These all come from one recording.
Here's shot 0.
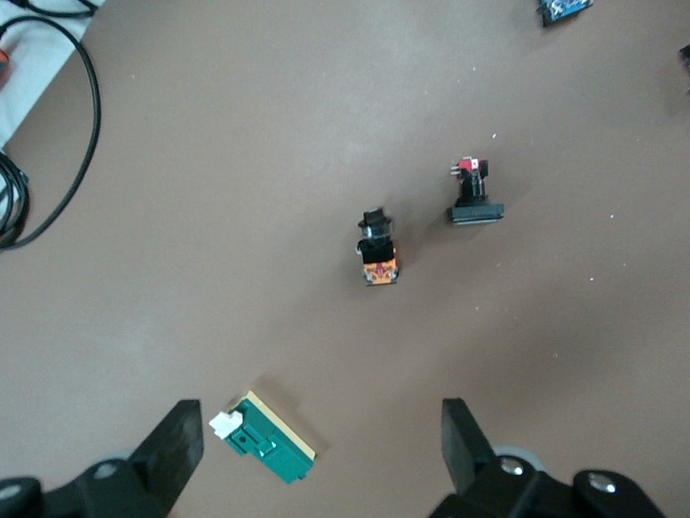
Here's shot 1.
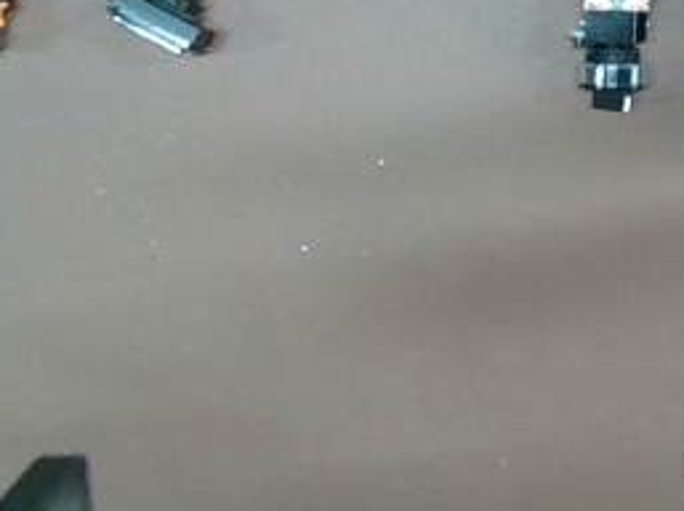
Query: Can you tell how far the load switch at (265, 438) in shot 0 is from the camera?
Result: Estimated at 48.7 cm.
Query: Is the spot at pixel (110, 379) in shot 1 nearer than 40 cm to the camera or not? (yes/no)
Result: No.
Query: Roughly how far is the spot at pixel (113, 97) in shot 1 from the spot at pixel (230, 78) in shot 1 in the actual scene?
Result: Roughly 6.8 cm.
